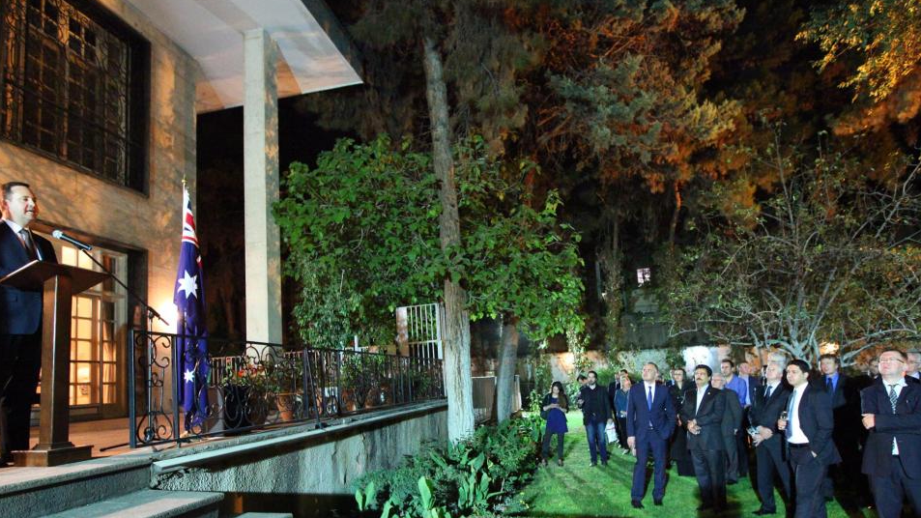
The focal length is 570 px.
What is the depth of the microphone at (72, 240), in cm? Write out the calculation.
Opposite edges: (52, 231), (90, 250)
Actual span across the line of sight ≈ 28.5 cm
Apparent span = √((90 − 52)² + (250 − 231)²) = 42 px
Depth = focal length × actual span / apparent span = 570 × 28.5 / 42 = 386.8 cm
